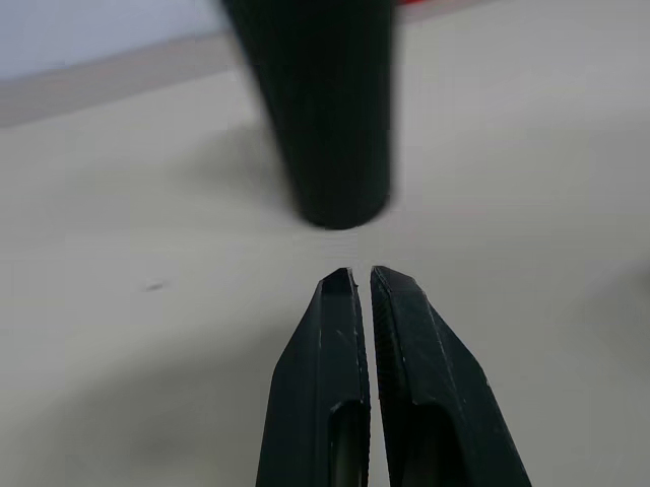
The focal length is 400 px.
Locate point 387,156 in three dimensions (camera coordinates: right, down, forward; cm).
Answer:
(3.0, -4.3, 19.8)

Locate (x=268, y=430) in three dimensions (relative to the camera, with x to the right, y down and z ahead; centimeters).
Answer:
(-0.9, 2.8, 6.0)

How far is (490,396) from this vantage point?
0.063 m

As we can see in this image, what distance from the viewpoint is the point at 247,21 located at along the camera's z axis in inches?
5.24

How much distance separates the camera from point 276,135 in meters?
0.174

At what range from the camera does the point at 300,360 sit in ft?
0.224

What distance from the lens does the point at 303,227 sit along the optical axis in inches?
8.54

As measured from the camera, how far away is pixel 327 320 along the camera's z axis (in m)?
0.073

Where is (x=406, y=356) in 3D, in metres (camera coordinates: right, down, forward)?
(0.013, 0.018, 0.065)

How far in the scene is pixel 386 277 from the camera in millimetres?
86

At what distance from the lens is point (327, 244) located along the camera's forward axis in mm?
205

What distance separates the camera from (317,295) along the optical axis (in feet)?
0.270
